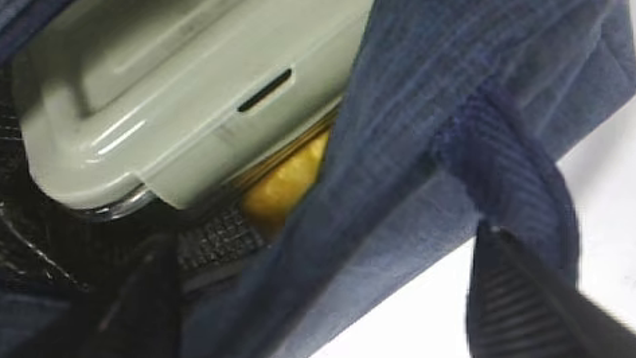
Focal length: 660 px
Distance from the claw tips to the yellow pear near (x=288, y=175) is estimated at ten centimetres.
